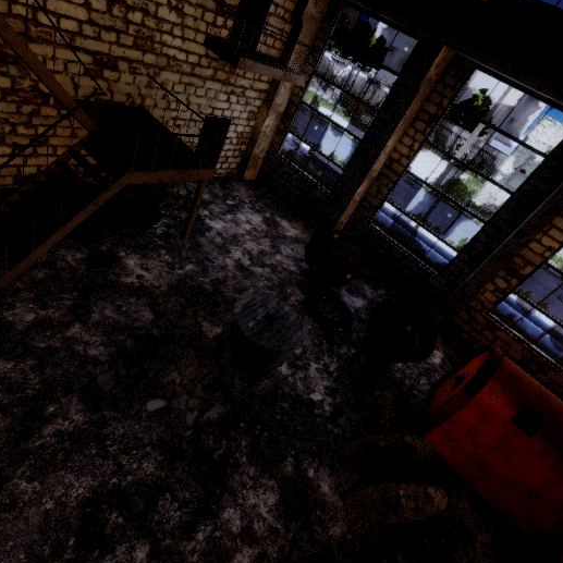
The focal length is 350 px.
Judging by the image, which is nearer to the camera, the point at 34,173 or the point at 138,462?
the point at 138,462

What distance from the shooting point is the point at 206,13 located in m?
8.49

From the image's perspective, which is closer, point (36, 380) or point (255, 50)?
point (36, 380)

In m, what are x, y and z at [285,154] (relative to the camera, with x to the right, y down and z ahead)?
(0.18, -6.17, 16.66)

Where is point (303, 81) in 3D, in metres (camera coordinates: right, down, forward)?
(0.66, -6.27, 10.72)

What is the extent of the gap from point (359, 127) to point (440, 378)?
32966mm

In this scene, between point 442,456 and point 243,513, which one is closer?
point 243,513

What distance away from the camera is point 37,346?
5617 mm

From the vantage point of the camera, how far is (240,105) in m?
11.4

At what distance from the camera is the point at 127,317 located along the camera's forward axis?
21.9 ft

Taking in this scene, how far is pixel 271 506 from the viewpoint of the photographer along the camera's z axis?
5408mm

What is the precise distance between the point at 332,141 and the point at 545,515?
2549 cm

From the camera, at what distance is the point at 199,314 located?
7605mm

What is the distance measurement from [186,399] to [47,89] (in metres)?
7.03

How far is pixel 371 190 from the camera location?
11.5 meters

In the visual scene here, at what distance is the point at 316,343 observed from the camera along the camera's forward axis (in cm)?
855

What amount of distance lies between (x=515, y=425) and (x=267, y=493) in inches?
184

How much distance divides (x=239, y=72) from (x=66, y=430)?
10288 millimetres

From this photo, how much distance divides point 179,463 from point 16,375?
2778mm

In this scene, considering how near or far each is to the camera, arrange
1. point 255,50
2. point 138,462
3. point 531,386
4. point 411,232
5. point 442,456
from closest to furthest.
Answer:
point 138,462, point 531,386, point 442,456, point 255,50, point 411,232

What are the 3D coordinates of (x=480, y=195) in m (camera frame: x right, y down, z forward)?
(17.05, -7.43, 30.15)

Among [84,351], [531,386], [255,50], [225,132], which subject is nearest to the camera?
[84,351]

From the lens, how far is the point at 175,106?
380 inches
